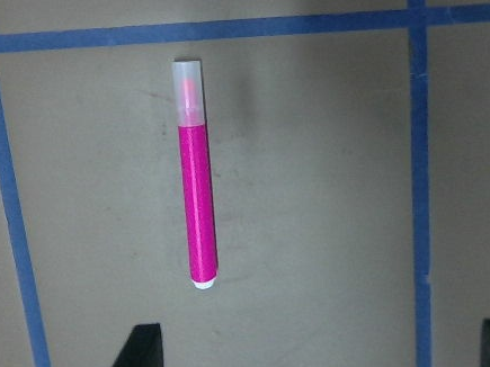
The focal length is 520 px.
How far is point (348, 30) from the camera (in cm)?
28.9
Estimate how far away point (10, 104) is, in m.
0.295
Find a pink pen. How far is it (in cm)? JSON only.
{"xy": [197, 176], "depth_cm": 29.7}
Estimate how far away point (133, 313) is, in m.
0.325
